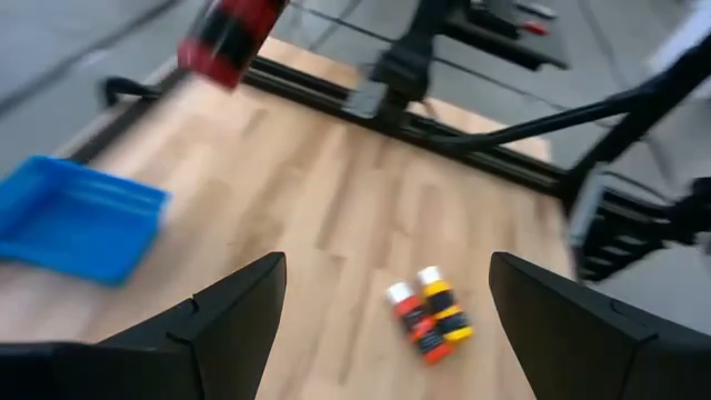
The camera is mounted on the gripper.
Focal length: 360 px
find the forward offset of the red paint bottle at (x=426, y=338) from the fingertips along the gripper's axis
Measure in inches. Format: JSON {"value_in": 9.5}
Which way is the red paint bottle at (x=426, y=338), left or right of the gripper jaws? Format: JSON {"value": "right"}
